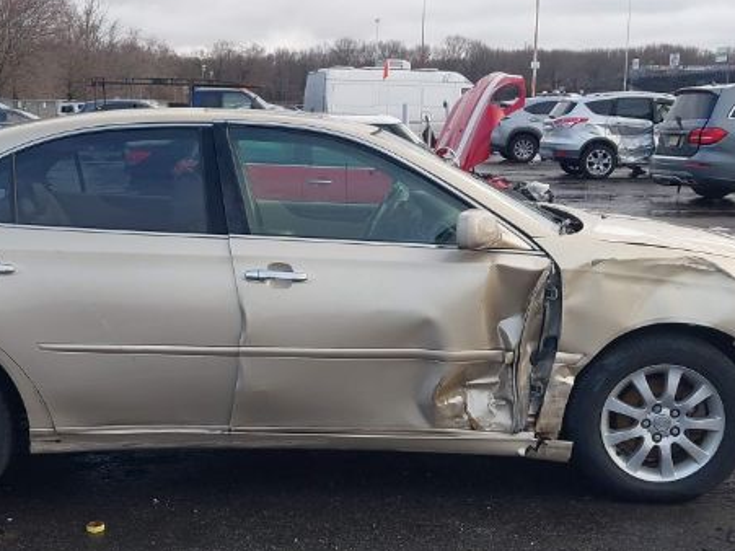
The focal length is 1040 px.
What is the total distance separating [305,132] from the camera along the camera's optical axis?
441 centimetres

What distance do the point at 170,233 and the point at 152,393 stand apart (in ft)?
2.13

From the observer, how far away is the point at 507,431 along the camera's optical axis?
432 cm

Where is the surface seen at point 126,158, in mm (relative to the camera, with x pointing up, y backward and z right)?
(486, -4278, -1004)

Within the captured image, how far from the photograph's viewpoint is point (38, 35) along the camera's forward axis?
42235 millimetres

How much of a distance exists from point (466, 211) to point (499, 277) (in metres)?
0.30

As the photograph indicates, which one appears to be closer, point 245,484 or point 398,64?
point 245,484

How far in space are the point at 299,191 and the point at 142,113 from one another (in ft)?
2.48

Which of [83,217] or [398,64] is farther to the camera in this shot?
[398,64]

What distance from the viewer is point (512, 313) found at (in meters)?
4.28

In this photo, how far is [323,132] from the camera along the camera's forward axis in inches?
174

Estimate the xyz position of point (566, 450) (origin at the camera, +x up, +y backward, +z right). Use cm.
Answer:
(-72, -438, 81)

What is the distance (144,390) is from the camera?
4.12m

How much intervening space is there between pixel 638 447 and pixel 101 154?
2560mm

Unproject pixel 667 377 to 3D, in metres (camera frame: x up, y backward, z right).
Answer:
(-0.43, -4.47, 1.24)

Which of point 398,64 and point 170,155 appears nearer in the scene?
point 170,155

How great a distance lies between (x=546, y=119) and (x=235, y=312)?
70.9ft

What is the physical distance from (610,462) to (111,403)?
209 centimetres

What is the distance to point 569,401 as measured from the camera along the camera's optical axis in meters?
4.40

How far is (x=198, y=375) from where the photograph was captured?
4.11m

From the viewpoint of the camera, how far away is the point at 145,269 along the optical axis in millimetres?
4079
